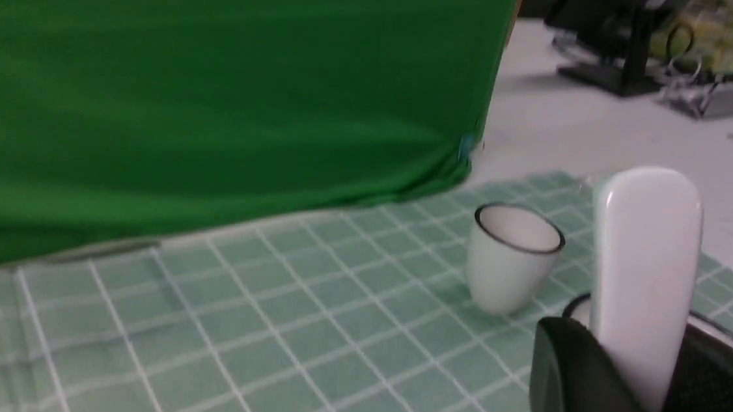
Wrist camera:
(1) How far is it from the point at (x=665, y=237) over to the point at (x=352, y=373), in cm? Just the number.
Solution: 35.2
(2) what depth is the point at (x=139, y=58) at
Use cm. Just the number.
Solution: 45.0
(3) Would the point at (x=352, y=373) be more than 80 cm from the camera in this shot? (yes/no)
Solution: no
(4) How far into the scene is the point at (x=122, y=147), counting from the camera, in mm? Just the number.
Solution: 472
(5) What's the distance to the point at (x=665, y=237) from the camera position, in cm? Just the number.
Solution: 9.6
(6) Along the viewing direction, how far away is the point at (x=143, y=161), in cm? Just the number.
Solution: 48.8
